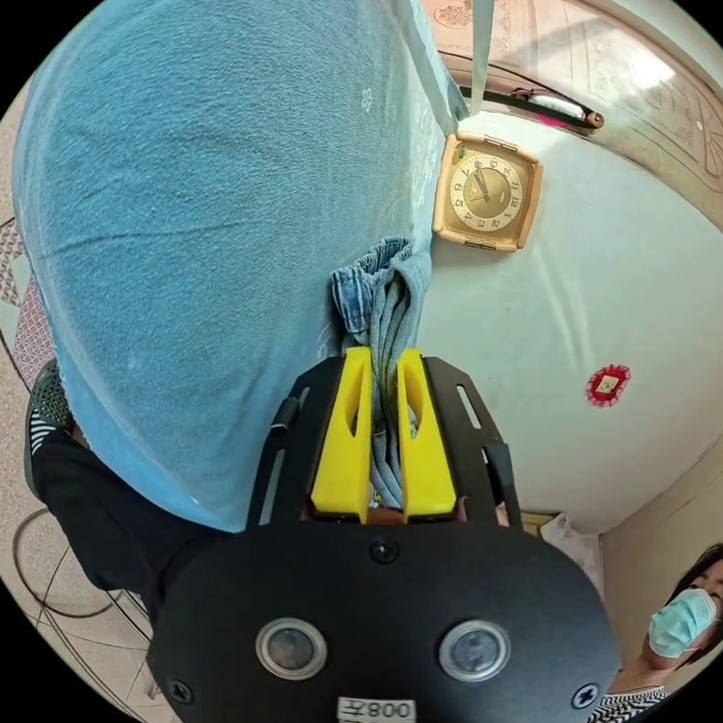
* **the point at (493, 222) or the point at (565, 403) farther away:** point at (565, 403)
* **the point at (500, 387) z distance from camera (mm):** 1456
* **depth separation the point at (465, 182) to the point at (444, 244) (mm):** 290
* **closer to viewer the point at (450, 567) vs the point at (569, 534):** point at (450, 567)
